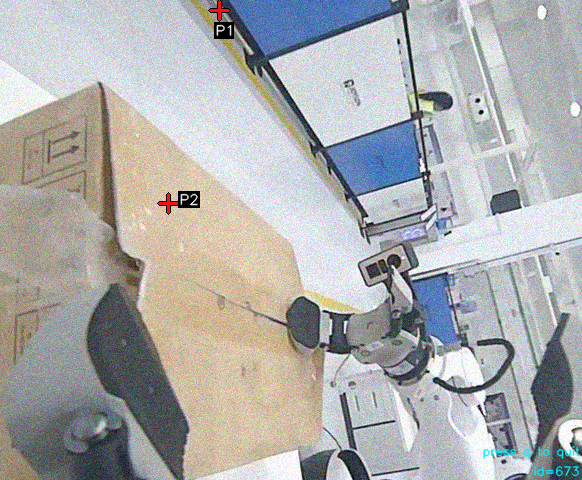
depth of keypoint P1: 3.03 m.
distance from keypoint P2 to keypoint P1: 3.10 m.
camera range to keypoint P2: 0.31 m.
